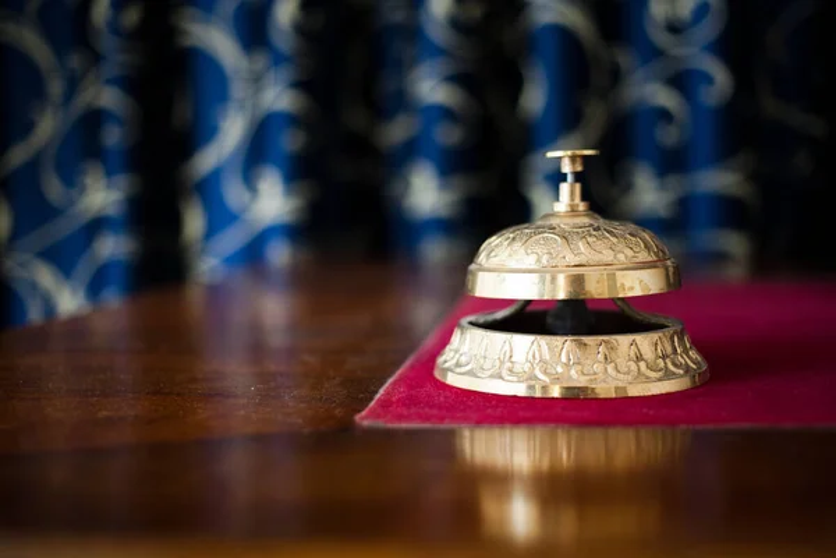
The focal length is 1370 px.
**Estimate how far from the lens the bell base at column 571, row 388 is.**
It's 17 in away.

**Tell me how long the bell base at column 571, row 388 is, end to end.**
I'd say 3 in.

